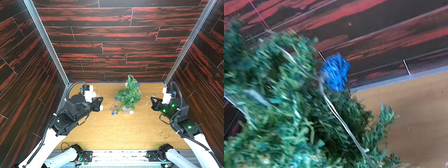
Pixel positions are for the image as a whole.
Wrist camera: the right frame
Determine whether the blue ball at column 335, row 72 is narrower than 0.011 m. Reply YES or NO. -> NO
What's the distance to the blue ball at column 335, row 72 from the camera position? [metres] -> approx. 0.203 m
